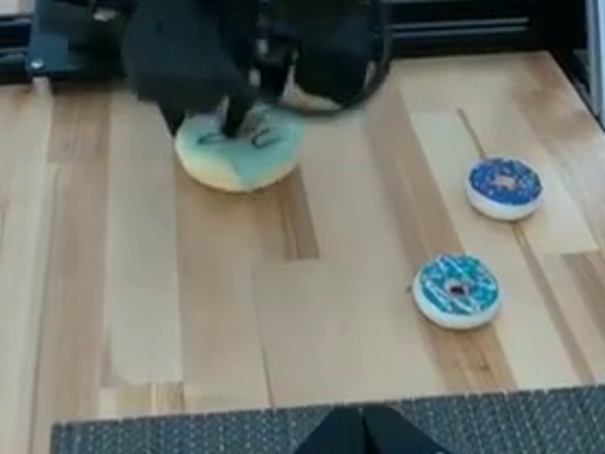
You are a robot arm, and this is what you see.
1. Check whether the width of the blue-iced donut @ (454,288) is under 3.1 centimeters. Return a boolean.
false
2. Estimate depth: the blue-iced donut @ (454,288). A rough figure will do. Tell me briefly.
Roughly 41 centimeters from the viewpoint.
